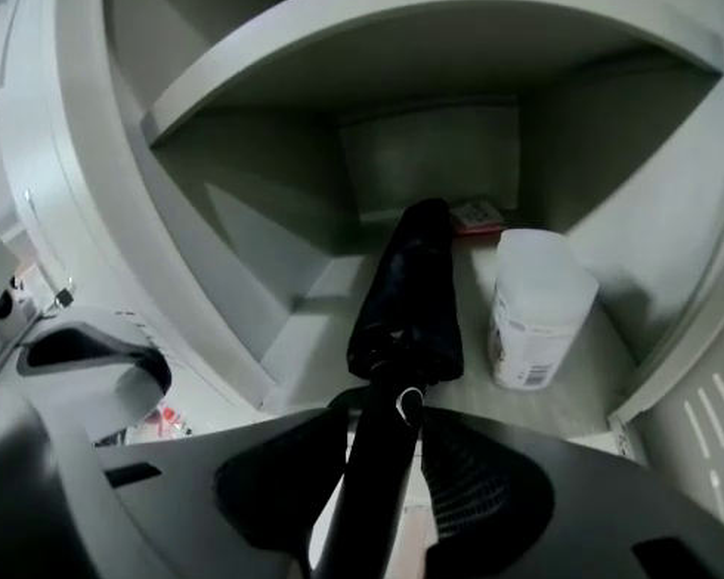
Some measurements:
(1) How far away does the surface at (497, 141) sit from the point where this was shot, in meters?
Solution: 0.296
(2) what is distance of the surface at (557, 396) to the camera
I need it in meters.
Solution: 0.104
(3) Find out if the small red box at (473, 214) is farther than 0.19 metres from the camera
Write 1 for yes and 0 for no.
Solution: 1
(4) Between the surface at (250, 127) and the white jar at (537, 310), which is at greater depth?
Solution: surface at (250, 127)
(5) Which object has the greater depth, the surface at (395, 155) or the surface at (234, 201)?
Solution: surface at (395, 155)
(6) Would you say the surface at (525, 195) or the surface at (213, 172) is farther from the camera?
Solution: surface at (525, 195)
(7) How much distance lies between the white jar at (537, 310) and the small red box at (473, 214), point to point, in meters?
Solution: 0.292
